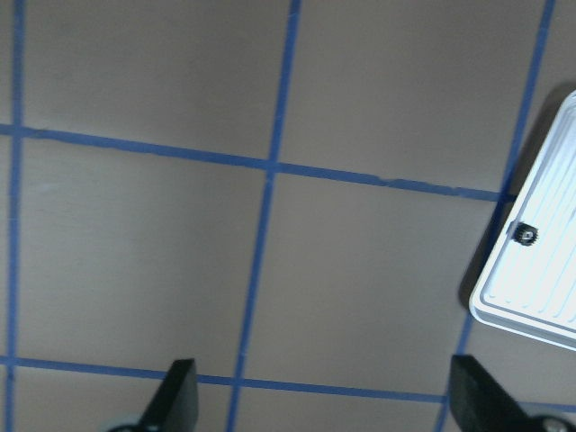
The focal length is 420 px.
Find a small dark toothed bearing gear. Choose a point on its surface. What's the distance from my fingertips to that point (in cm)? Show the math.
Where the fingertips would meet: pixel (320, 366), depth: about 16.0 cm
Small dark toothed bearing gear: pixel (525, 234), depth: about 43.5 cm
Ahead = object depth - fingertip depth = 43.5 - 16.0 = 27.5 cm
Right of the fingertips: about 23.3 cm
Down from the fingertips: about -3.8 cm
Distance = sqrt(ahead^2 + right^2 + down^2) = sqrt(27.5^2 + 23.3^2 + (-3.8)^2) = 36.2 cm
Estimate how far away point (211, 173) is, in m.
0.41
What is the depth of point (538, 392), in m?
0.49
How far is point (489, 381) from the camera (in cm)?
12.4
